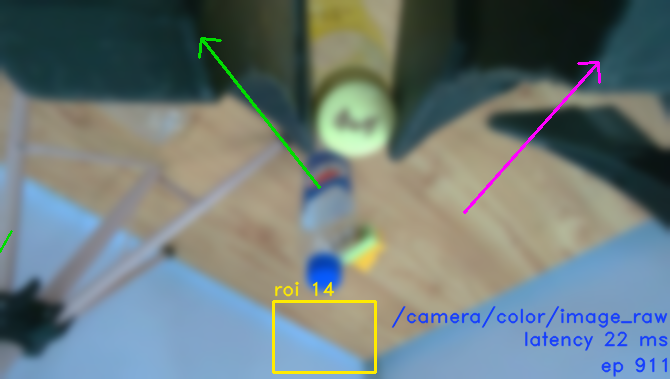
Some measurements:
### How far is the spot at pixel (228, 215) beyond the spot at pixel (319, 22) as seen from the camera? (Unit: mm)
Something like 391 mm.

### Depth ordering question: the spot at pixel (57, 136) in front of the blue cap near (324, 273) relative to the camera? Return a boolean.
False

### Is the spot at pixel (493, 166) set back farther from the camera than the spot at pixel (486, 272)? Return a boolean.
False

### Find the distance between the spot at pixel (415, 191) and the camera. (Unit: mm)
517 mm.

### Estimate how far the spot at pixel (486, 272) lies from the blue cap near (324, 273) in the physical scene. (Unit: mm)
It comes to 454 mm.

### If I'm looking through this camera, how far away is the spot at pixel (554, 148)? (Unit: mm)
I'd estimate 196 mm.

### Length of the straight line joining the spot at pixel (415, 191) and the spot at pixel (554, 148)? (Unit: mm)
The distance is about 322 mm.

